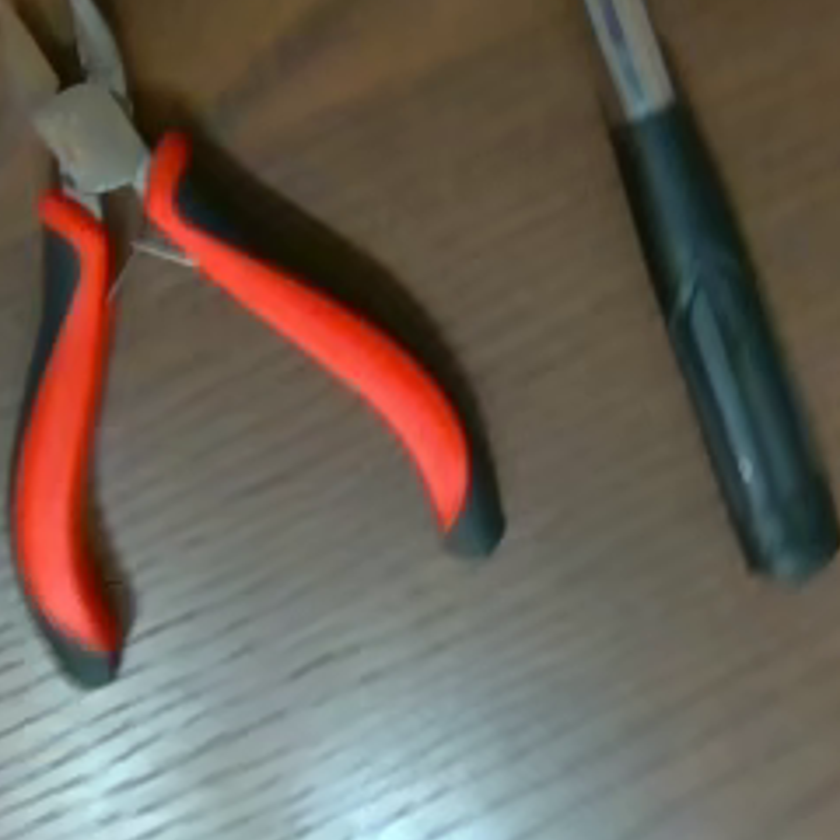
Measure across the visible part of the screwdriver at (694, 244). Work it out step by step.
Physical span ≈ 1.4 cm
Edge pixels: (648, 261), (737, 230)
Span in the image = √((737 - 648)² + (261 - 230)²) = 94 px
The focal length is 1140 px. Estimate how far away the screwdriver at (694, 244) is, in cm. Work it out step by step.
Depth = focal length · physical span / span in the image = 1140 · 1.4 / 94 = 17.0 cm
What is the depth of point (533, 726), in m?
0.212
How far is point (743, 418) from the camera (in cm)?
18.3
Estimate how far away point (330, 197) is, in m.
0.177
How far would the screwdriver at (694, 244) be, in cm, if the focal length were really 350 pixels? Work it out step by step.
Depth = focal length · physical span / span in the image = 350 · 1.4 / 94 = 5.2 cm
